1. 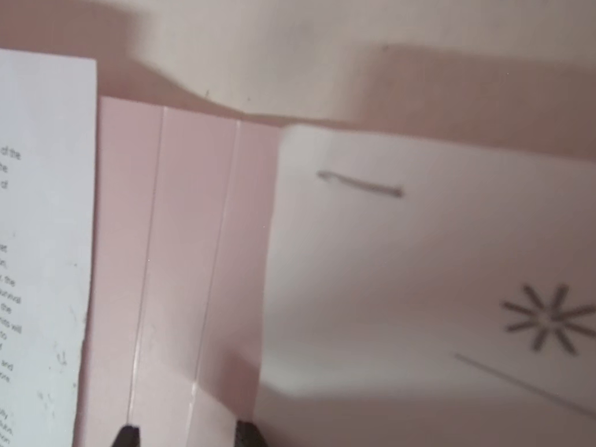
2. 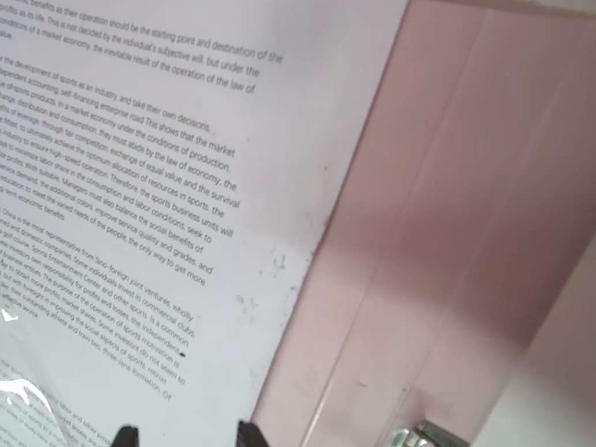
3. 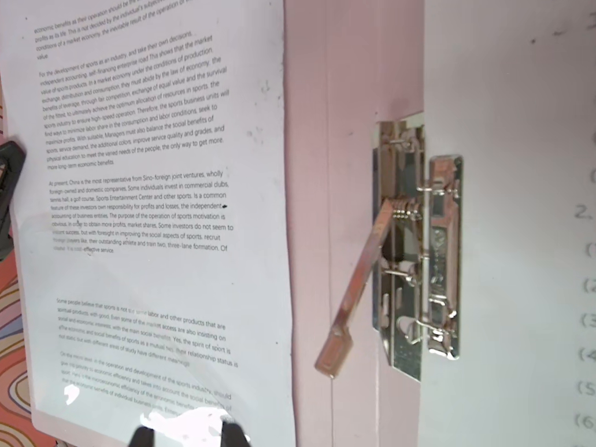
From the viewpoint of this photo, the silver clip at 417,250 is 17.2 cm away.
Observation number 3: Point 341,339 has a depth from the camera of 19.3 cm.
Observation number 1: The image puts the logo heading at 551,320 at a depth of 6.9 cm.
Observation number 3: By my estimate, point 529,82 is 14.6 cm from the camera.
